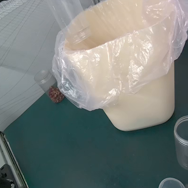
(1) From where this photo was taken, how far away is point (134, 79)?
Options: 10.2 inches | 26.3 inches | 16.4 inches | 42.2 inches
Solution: 10.2 inches
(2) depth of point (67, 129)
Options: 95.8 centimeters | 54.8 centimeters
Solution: 54.8 centimeters
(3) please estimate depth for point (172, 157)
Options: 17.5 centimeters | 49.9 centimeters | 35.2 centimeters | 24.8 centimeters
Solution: 35.2 centimeters
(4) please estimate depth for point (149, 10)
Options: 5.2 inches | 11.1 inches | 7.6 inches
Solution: 11.1 inches
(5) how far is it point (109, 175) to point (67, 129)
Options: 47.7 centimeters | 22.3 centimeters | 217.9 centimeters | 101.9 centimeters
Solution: 22.3 centimeters
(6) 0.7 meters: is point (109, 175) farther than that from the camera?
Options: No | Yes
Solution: No
